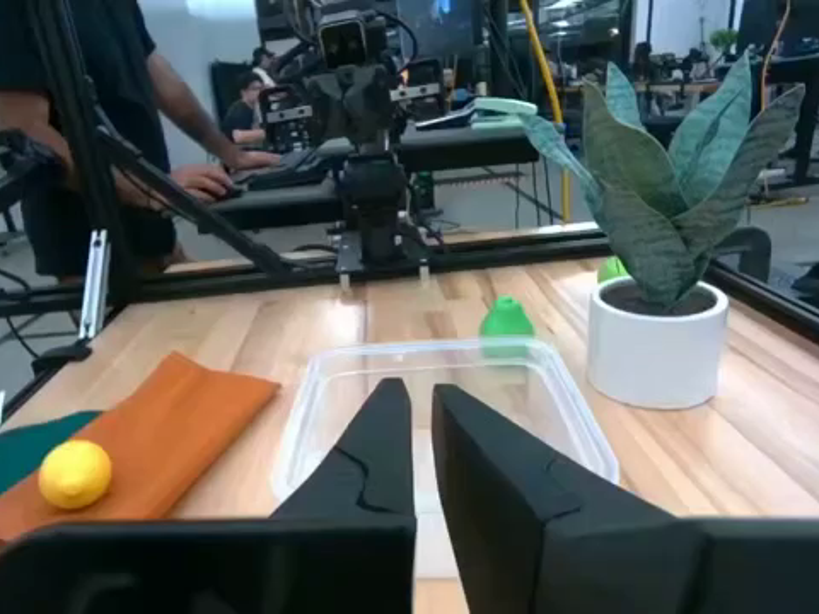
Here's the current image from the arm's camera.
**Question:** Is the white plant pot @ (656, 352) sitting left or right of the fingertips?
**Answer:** right

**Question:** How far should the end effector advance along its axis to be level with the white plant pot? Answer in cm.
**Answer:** 26.3 cm

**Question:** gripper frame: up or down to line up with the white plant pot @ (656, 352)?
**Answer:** down

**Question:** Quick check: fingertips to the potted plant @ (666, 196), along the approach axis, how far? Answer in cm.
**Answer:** 26.6 cm

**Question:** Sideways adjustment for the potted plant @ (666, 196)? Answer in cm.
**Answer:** right: 18.8 cm

